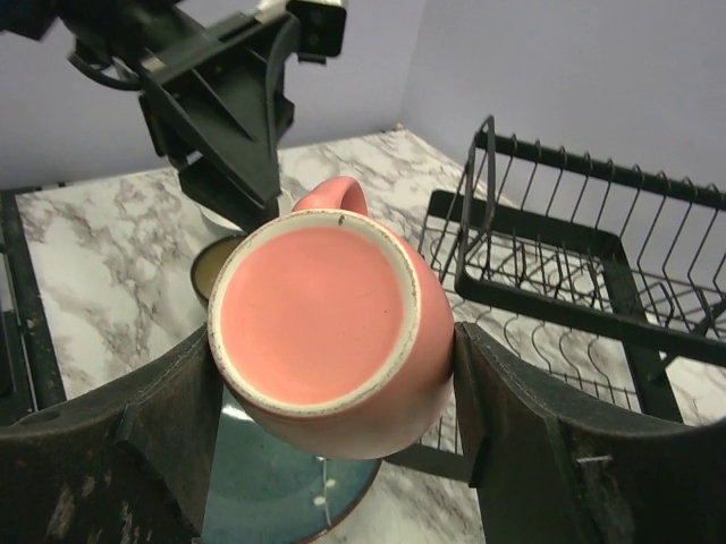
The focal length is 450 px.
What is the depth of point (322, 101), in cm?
85.7
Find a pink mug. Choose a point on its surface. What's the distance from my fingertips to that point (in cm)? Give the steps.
Where the fingertips would meet: at (349, 333), depth ≈ 14.9 cm
Pink mug: at (331, 320), depth ≈ 11.4 cm
Ahead = object depth − fingertip depth = 11.4 − 14.9 = -3.5 cm
Right of the fingertips ≈ -0.3 cm
Down from the fingertips ≈ -0.8 cm
Total distance = √(ahead² + right² + down²) = √((-3.5)² + (-0.3)² + (-0.8)²) = 3.6 cm
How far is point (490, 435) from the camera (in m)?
0.108
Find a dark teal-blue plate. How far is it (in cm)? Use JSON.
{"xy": [276, 493], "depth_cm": 34.8}
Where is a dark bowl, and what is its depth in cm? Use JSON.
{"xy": [212, 257], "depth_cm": 49.7}
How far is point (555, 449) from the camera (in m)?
0.071
